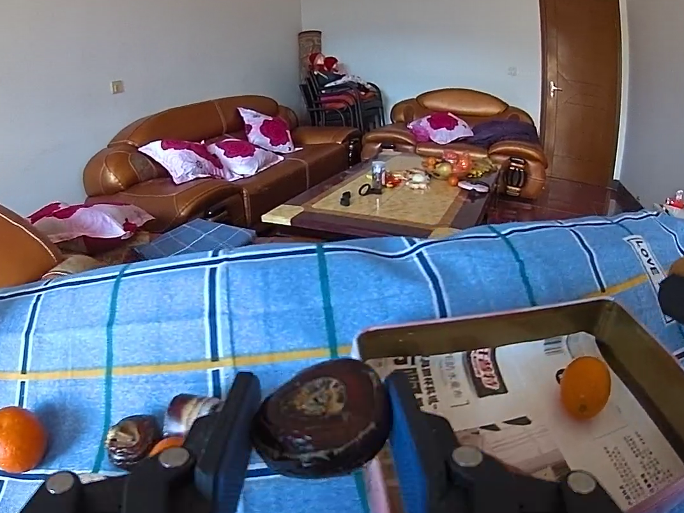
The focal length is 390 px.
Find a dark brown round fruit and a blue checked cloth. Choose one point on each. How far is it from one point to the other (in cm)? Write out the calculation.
Dark brown round fruit: at (326, 422), depth ≈ 9.6 cm
Blue checked cloth: at (202, 235), depth ≈ 135.8 cm
Offset across the image ≈ 47.5 cm
Depth offset = 135.8 - 9.6 = 126.2 cm
Total distance = sqrt(offset across the image^2 + depth offset^2) = sqrt(47.5^2 + 126.2^2) = 134.8 cm
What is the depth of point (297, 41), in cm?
376.3
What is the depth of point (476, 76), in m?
3.380
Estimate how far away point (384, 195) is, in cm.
161.0
